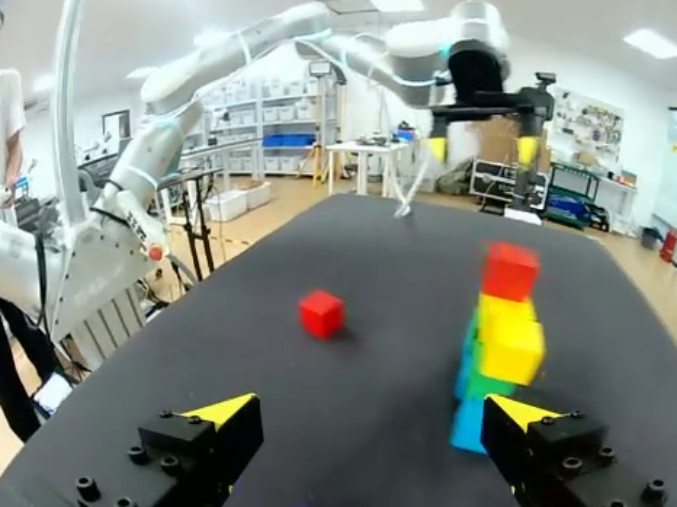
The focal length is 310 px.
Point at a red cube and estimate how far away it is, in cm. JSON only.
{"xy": [320, 308], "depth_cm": 28.0}
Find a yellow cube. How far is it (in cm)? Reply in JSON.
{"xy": [513, 346], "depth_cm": 16.0}
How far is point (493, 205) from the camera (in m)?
3.598
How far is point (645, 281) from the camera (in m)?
2.217
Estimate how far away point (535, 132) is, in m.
0.284
